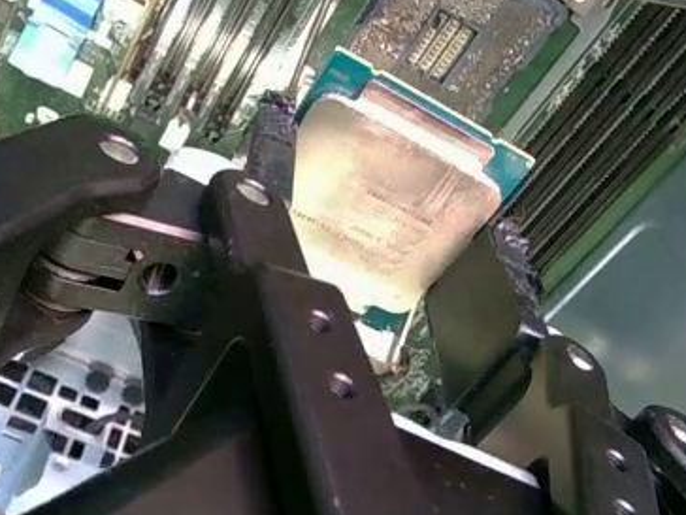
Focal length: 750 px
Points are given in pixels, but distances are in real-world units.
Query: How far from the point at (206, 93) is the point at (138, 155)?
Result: Around 13 cm, point to point.
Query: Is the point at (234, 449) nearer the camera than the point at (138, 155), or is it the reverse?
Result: It looks like the point at (234, 449) is nearer.
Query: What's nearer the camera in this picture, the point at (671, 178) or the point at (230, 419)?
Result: The point at (230, 419) sits closer.
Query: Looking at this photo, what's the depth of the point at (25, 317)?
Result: 10 cm or so.
